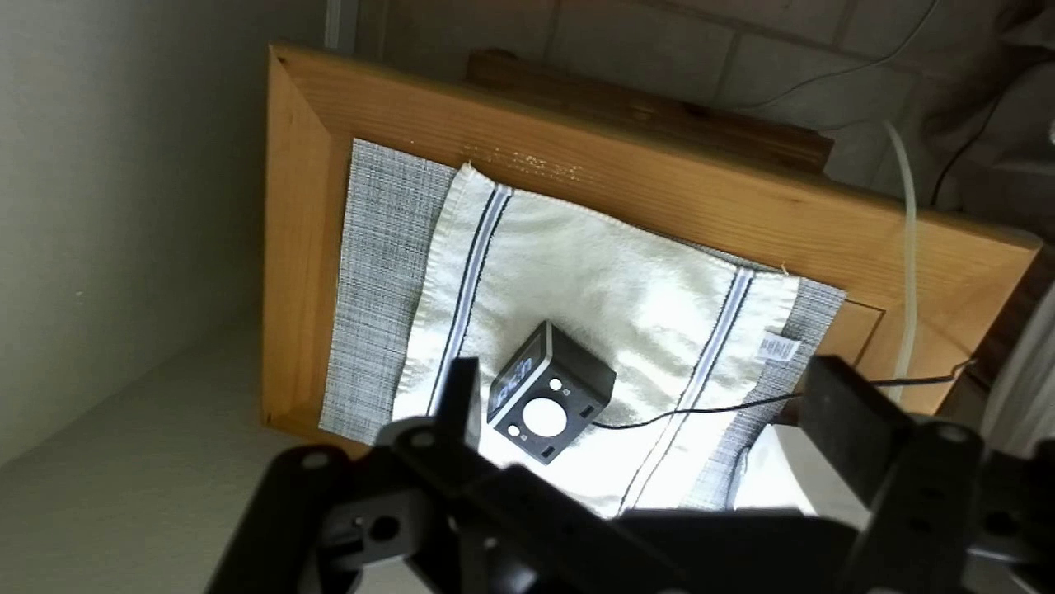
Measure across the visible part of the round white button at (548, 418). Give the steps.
Real span ≈ 4.0 cm
Endpoints: (523, 410), (566, 424)
Span in pixels = √((566 − 523)² + (424 − 410)²) = 45 px
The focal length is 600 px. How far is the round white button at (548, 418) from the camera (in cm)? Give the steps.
Distance from the camera = focal length × real span / span in pixels = 600 × 4.0 / 45 = 53.3 cm
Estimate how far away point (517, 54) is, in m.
1.158
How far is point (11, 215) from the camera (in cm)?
58.1
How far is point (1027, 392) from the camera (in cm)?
76.3
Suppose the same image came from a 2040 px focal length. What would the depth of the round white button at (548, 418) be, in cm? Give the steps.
Distance from the camera = focal length × real span / span in pixels = 2040 × 4.0 / 45 = 181.3 cm
